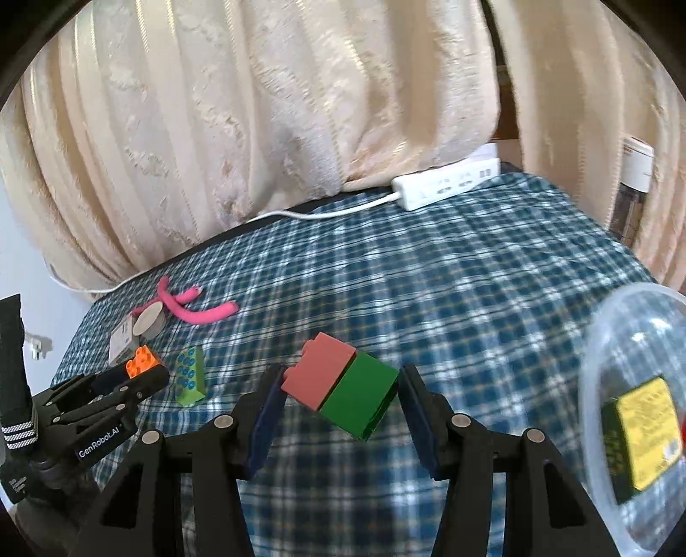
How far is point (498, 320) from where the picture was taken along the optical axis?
0.600 ft

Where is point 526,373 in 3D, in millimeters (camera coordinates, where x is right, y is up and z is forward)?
(125, -50, 146)

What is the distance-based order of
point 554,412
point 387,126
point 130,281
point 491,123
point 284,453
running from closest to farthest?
point 554,412
point 284,453
point 491,123
point 387,126
point 130,281

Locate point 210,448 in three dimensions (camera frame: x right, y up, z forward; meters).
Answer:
(-0.040, -0.044, 0.062)

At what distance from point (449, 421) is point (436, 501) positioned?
0.278ft

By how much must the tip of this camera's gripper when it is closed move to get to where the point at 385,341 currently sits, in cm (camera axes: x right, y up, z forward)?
(3.1, 0.5, 7.6)

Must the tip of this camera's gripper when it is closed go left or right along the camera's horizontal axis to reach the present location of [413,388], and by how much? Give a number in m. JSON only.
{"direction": "right", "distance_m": 0.026}

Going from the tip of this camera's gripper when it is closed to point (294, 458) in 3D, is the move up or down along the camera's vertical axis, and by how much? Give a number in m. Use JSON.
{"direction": "down", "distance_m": 0.070}

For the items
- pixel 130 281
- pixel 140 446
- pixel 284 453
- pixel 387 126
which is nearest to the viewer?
pixel 140 446

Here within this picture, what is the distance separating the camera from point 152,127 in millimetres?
297

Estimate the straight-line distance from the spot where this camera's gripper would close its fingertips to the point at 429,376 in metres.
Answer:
0.073

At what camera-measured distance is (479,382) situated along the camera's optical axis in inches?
6.14

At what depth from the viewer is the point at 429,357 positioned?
18.2cm

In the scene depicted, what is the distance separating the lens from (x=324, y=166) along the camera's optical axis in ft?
1.162

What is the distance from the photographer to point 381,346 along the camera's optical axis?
203mm

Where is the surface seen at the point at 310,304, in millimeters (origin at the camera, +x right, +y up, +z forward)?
(-34, -3, 260)

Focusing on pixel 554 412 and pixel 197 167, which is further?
pixel 197 167

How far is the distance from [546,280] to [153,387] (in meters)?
0.336

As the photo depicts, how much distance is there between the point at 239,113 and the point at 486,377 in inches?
18.58

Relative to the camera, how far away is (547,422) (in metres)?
0.117

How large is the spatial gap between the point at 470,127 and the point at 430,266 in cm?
20.7

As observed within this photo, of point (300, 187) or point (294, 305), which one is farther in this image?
point (300, 187)

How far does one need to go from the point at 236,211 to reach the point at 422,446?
0.488 metres

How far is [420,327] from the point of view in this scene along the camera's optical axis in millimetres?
204

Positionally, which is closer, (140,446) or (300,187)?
(140,446)

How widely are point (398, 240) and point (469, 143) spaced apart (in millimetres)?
181

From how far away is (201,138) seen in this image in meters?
0.339
